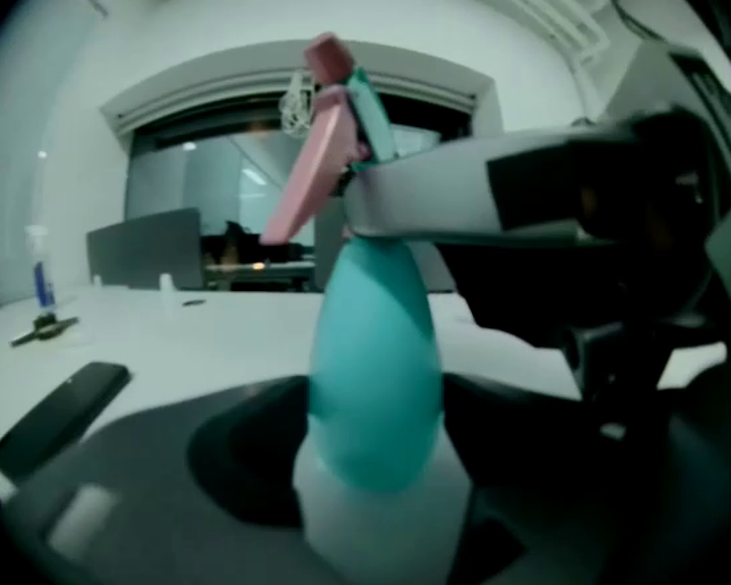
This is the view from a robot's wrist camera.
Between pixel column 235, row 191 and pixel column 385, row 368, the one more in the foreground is pixel column 385, row 368.
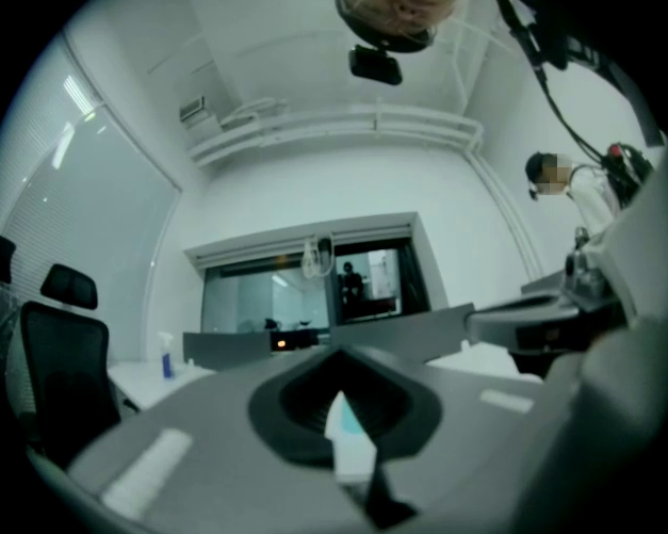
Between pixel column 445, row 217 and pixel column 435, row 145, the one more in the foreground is pixel column 445, row 217.
